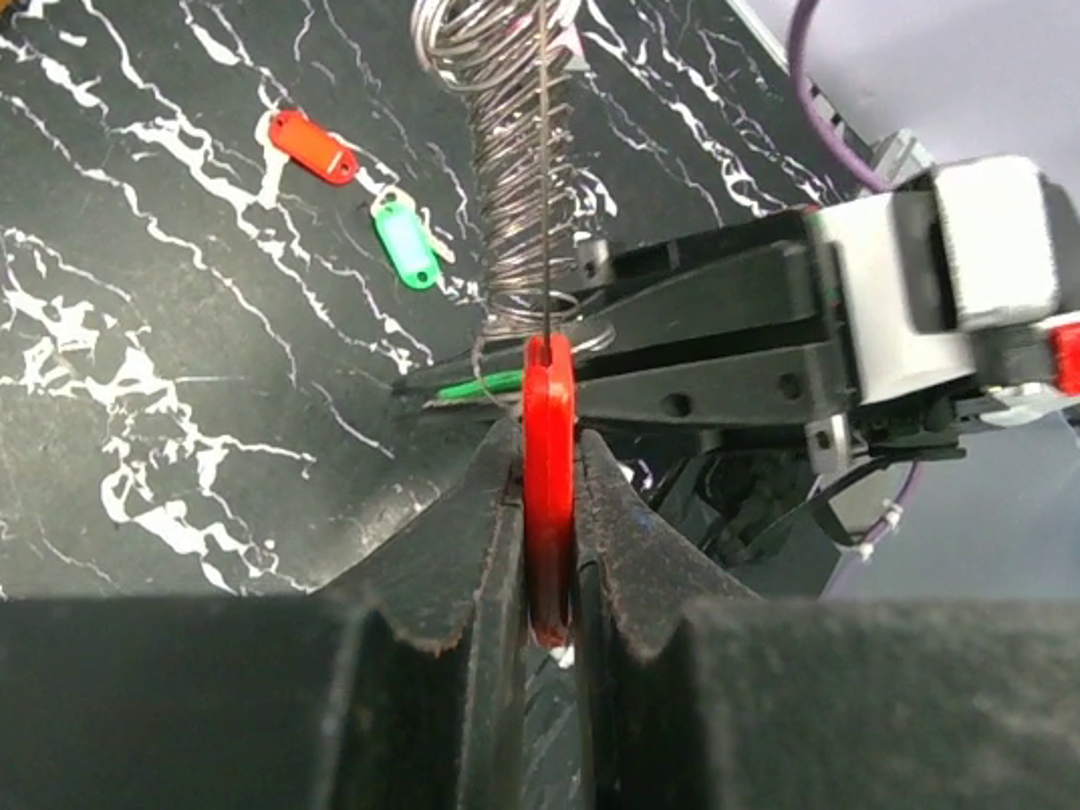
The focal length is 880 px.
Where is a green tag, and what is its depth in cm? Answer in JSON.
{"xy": [403, 232], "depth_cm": 46.2}
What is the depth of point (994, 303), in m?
0.210
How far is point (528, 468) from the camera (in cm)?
10.7
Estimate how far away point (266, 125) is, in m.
0.443
